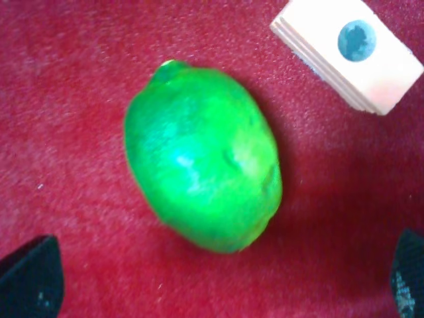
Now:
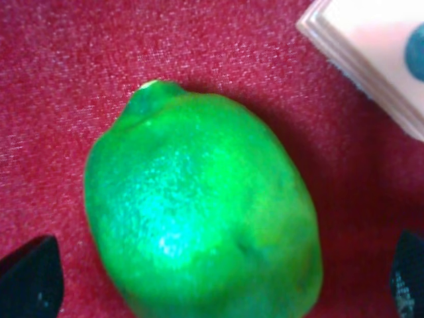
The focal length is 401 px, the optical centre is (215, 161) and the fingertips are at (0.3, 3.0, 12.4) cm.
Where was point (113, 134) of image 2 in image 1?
[145, 92]
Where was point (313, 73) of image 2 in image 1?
[282, 62]
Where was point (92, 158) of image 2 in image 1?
[129, 108]
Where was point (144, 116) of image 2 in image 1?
[165, 81]
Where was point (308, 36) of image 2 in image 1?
[278, 34]
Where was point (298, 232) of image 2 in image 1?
[263, 155]
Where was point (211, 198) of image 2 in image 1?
[208, 126]
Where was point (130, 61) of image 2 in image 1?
[152, 52]
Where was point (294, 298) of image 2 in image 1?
[260, 197]
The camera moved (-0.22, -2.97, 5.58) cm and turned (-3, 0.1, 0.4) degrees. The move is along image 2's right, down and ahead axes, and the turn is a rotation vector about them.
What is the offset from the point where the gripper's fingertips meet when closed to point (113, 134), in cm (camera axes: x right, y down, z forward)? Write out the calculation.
Match in image 1: (145, 92)
Lens distortion: small
Corrected for the turn = (145, 92) rotated by (3, -0.1, -0.4) degrees = (143, 71)
Parallax in y = 71 − 134 = -63 px
Pixels from centre = 71 − 161 = -90 px
Depth = (focal length × move down − pixels from centre × move ahead) / parallax = (401 × (-2.97) − (-90) × 5.58) / (-63) = (-1190.97 − (-502.2)) / (-63) = -688.77 / (-63) = 10.9 cm
Right of the camera = (x − centre x) × depth / focal length = (113 − 215) × 10.9 / 401 = -2.8 cm
Down from the camera = (y − centre y) × depth / focal length = (134 − 161) × 10.9 / 401 = -0.7 cm
Offset = (right, down, depth) − fingertips = (-2.8, -0.7, 10.9) − (0.3, 3.0, 12.4) = (-3.1, -3.7, -1.5) cm
Between the fingers? no
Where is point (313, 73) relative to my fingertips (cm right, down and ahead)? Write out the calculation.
Match in image 1: (282, 62)
Lens distortion: small
Corrected for the turn = (282, 62) rotated by (3, -0.1, -0.4) degrees = (281, 39)
Parallax in y = 39 − 73 = -34 px
Pixels from centre = 39 − 161 = -122 px
Depth = (focal length × move down − pixels from centre × move ahead) / parallax = (401 × (-2.97) − (-122) × 5.58) / (-34) = (-1190.97 − (-680.76)) / (-34) = -510.21 / (-34) = 15.0 cm
Right of the camera = (x − centre x) × depth / focal length = (313 − 215) × 15.0 / 401 = 3.7 cm
Down from the camera = (y − centre y) × depth / focal length = (73 − 161) × 15.0 / 401 = -3.3 cm
Offset = (right, down, depth) − fingertips = (3.7, -3.3, 15.0) − (0.3, 3.0, 12.4) = (3.4, -6.3, 2.6) cm
Between the fingers? no
